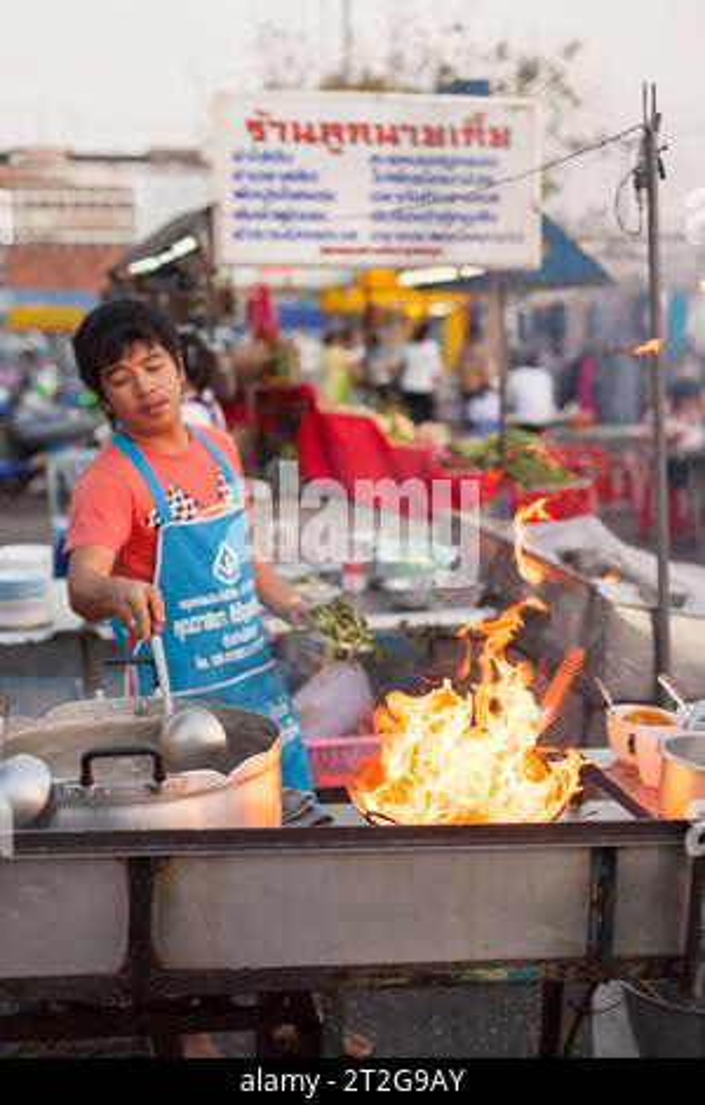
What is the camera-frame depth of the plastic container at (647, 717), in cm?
233.4
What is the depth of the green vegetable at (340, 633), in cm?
310.0
